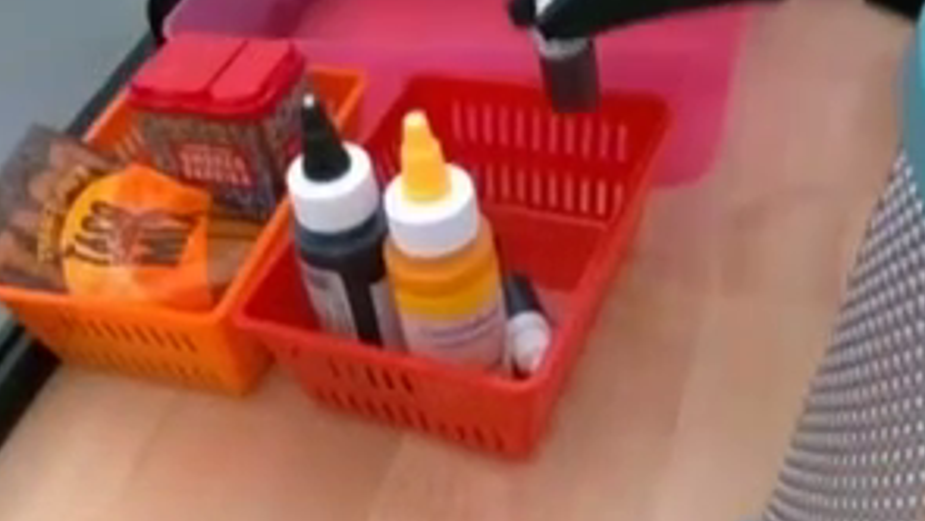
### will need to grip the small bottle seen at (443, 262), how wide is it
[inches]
Around 1.3 inches across.

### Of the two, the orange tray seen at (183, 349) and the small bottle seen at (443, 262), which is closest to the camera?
The small bottle sits closer.

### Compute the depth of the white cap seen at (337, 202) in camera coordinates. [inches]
Roughly 12.3 inches from the viewpoint.

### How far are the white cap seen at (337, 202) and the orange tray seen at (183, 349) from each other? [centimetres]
The distance is about 9.7 centimetres.

